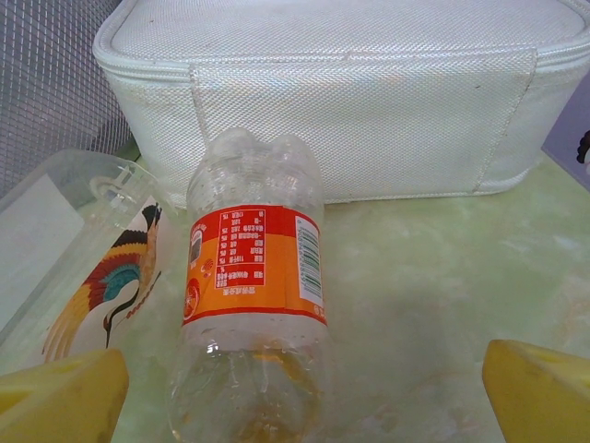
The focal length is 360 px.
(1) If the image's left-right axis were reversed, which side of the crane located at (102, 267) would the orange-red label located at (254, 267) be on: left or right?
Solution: Left
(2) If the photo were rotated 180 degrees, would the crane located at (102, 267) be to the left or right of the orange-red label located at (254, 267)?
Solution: Right
